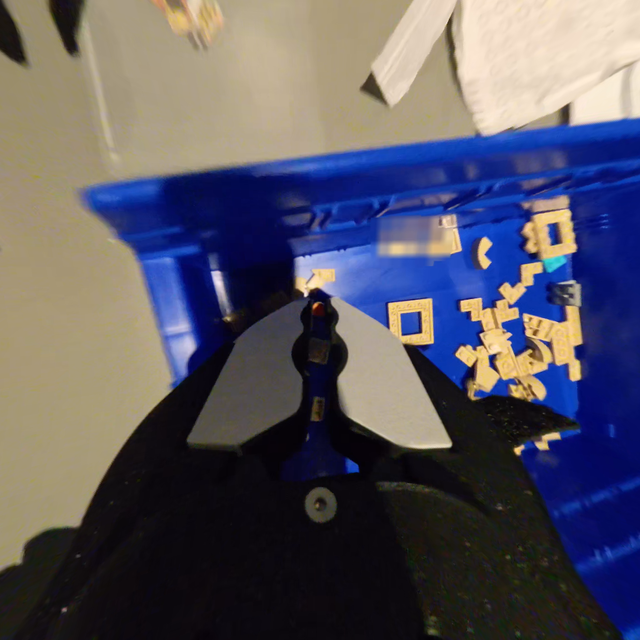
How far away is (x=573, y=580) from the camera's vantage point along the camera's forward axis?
4.5 centimetres

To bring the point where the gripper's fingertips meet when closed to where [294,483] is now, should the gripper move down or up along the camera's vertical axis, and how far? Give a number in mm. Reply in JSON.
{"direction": "down", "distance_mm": 42}

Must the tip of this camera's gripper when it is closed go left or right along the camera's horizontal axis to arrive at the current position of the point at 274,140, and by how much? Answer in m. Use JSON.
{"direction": "left", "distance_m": 0.027}

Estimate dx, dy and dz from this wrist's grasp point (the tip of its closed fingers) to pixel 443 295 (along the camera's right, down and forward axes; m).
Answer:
(0.089, -0.008, 0.049)

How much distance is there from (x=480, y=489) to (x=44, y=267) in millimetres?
224

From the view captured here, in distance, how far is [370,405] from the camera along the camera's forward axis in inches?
2.88

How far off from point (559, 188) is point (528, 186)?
2.9 centimetres

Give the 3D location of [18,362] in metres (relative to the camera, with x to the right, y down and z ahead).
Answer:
(-0.176, 0.025, 0.157)

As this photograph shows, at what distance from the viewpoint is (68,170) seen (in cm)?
15.0

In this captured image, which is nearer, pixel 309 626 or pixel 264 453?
pixel 309 626

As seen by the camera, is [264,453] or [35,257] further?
[35,257]

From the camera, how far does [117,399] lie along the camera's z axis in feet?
0.55

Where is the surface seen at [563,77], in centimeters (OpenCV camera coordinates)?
(14.8, -14.7, 16.3)

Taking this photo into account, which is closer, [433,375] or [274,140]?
[433,375]

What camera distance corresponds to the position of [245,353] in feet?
0.30

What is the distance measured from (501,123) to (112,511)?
0.26 metres

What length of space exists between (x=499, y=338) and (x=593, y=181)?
104 mm

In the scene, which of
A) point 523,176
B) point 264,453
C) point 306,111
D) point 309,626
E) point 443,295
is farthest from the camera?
point 443,295

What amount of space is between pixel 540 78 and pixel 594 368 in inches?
8.07

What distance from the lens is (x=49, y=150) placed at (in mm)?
148

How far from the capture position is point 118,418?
16.9 centimetres

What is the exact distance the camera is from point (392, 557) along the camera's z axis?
0.142 feet

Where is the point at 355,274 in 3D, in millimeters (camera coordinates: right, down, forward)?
(24, -31, 181)

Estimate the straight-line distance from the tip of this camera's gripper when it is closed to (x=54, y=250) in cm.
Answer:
15.5

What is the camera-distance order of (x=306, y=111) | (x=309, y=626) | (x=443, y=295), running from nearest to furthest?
(x=309, y=626) < (x=306, y=111) < (x=443, y=295)

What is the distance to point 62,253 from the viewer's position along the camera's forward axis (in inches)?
6.08

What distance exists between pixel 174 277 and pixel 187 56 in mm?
133
